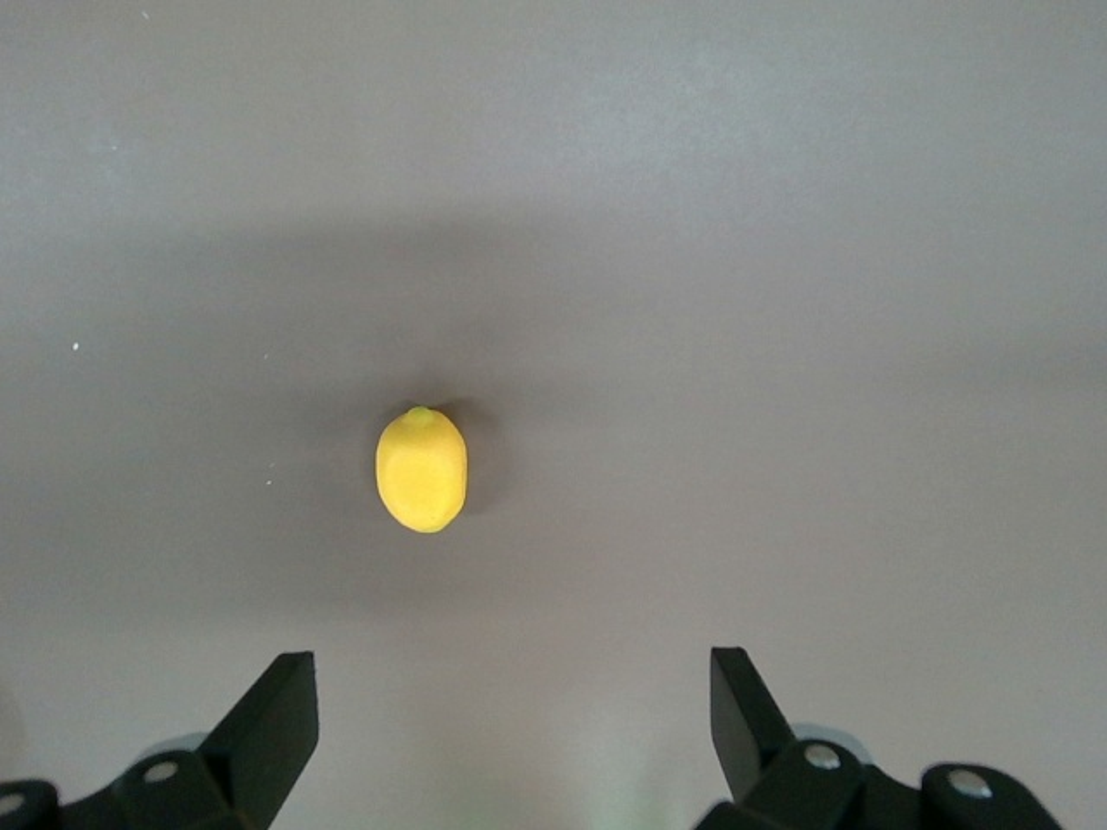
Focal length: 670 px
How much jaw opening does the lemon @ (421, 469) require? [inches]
2.4 inches
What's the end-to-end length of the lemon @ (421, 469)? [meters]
0.088 meters
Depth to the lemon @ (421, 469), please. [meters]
0.446 meters
